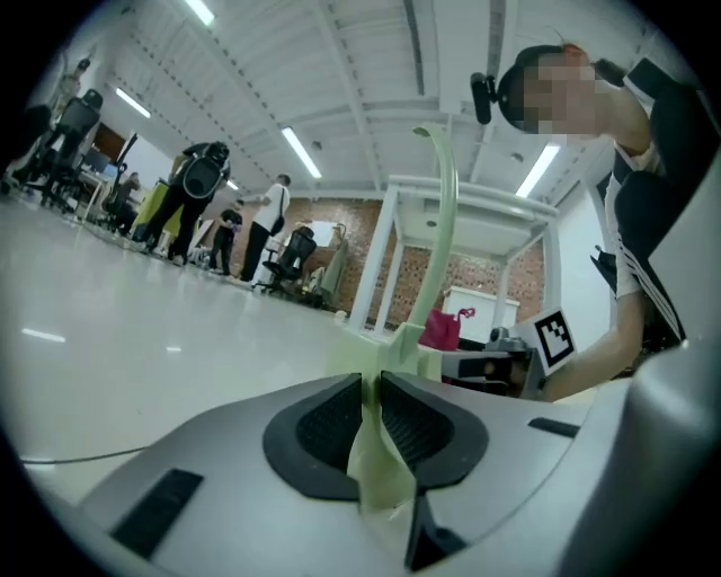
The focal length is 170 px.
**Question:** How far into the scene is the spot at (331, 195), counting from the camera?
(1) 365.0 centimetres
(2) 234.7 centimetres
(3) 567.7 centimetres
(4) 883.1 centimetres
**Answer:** (1) 365.0 centimetres

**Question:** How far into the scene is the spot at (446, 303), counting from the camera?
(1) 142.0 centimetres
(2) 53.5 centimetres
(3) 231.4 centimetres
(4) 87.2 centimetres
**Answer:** (3) 231.4 centimetres

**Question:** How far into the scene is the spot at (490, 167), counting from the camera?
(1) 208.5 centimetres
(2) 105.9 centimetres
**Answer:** (1) 208.5 centimetres

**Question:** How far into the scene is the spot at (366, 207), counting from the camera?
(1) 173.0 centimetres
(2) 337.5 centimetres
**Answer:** (2) 337.5 centimetres

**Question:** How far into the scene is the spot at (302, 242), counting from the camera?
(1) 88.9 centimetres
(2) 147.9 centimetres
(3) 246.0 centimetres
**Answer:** (3) 246.0 centimetres

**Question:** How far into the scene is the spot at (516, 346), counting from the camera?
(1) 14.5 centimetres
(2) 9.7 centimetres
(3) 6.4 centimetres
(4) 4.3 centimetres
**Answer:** (1) 14.5 centimetres

